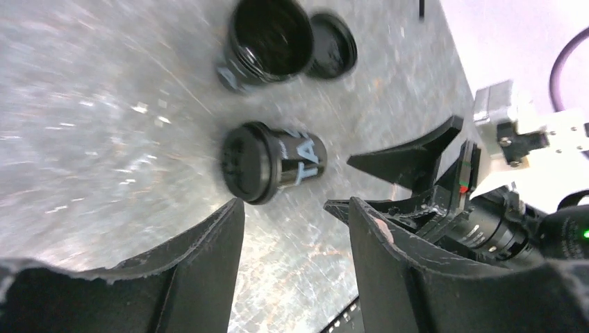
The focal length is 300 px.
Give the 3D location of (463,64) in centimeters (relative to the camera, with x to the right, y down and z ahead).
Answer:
(35.0, -21.9, 63.4)

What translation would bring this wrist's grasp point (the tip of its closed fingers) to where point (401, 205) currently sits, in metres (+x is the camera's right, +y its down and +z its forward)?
(0.085, 0.012, 0.096)

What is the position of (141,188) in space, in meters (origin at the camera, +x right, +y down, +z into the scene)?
(-0.163, 0.022, 0.309)

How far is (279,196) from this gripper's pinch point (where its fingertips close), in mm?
241

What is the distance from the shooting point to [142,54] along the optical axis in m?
0.319

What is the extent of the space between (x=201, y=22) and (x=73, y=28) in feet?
0.417

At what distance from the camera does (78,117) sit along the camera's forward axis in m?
0.286

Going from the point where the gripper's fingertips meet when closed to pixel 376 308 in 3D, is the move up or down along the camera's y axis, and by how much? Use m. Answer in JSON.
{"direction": "down", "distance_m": 0.027}

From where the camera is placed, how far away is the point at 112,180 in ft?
0.973

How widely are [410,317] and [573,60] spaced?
67.8 cm

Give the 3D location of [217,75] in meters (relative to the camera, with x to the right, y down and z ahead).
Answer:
(-0.099, -0.110, 0.359)

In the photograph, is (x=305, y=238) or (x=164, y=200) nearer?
(x=164, y=200)

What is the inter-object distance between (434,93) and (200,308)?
1.957ft

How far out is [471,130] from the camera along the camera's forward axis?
24.71 inches

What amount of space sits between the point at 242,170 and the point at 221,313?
218mm

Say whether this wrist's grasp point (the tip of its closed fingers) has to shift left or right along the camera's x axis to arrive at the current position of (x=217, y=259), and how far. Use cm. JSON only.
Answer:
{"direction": "left", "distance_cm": 2.5}

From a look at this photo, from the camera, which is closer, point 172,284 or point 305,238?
point 172,284

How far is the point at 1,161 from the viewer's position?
25.7 centimetres

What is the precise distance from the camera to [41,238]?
266 millimetres

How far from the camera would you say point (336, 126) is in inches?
17.50

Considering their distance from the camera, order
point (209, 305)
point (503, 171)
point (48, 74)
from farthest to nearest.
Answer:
point (48, 74), point (503, 171), point (209, 305)

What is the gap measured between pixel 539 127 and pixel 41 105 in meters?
0.394

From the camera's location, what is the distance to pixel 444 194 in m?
0.216

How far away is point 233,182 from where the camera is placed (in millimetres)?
328

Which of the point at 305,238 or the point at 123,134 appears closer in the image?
the point at 123,134

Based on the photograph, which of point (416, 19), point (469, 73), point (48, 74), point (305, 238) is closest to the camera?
point (48, 74)

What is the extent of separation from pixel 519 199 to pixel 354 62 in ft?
0.895
